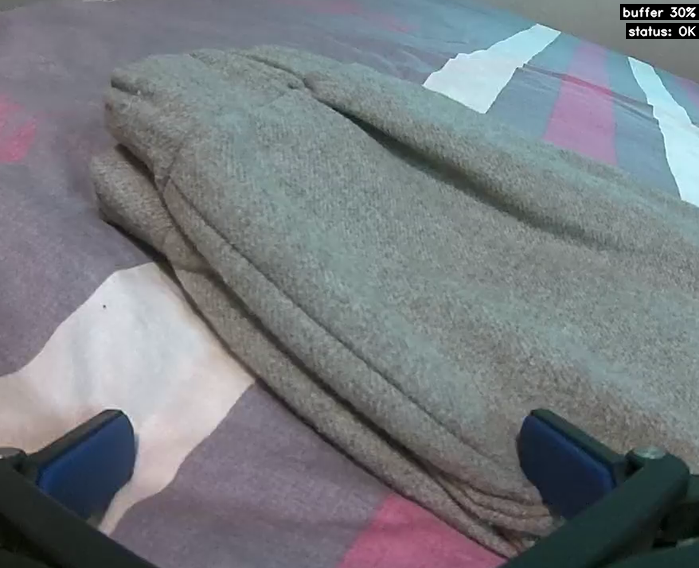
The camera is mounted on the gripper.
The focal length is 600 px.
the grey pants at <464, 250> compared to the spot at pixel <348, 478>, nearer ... the spot at pixel <348, 478>
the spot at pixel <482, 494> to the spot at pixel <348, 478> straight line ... 1.2 inches
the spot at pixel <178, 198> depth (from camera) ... 6.5 inches
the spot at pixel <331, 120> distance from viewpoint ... 8.2 inches
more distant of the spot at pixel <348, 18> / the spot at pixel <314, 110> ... the spot at pixel <348, 18>
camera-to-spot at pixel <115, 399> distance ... 5.1 inches
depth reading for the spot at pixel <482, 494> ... 5.0 inches
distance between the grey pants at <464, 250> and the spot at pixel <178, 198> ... 3.5 inches
